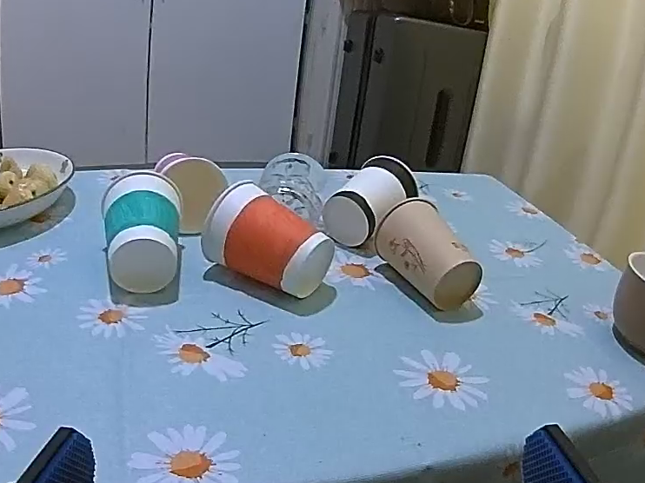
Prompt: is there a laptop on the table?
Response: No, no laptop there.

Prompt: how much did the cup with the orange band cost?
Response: Can't tell from a photo.

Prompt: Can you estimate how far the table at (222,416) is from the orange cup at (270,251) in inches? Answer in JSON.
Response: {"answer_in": 5.9}

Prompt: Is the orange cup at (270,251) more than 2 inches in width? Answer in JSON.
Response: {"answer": true}

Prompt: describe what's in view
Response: Several cups are lying on a table with a daisy-print cloth, with a bowl of food at the left edge and a pale curtain behind.

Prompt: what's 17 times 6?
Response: 17 times 6 is 102.

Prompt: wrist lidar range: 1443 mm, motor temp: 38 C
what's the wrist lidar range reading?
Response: The wrist lidar range reads 1443 mm.

